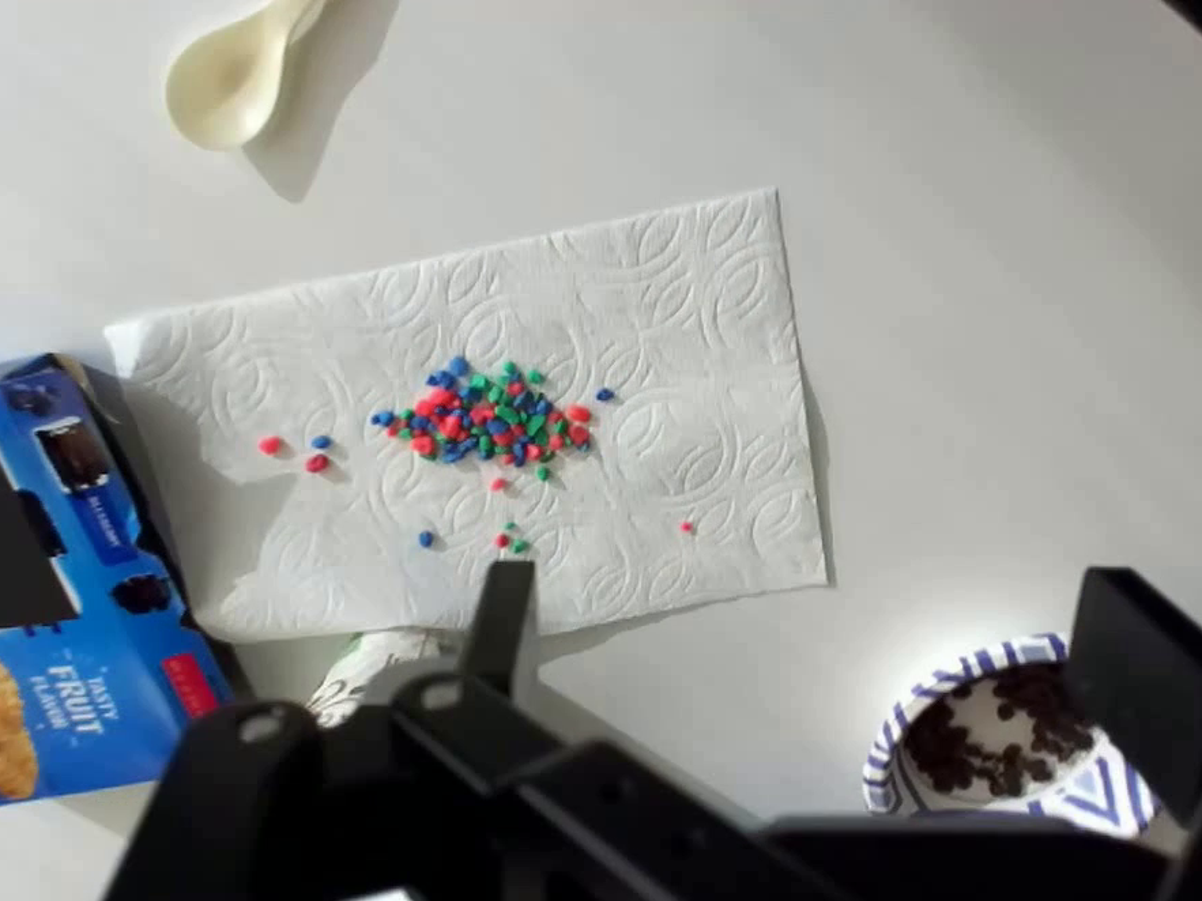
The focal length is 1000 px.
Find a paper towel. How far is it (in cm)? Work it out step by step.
Location: (688, 300)
Edges: (165, 505), (805, 386)
Size in the image = √((805 − 165)² + (505 − 386)²) = 651 px
True size ≈ 28.6 cm
Distance from the camera = focal length × true size / size in the image = 1000 × 28.6 / 651 = 43.9 cm
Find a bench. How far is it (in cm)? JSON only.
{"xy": [1029, 342], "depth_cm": 41.1}
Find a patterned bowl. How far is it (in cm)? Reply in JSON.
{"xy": [1099, 791], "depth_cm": 49.6}
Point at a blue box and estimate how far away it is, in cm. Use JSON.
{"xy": [97, 640], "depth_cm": 43.6}
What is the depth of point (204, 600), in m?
0.444
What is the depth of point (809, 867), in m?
0.082
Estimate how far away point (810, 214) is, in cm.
39.0
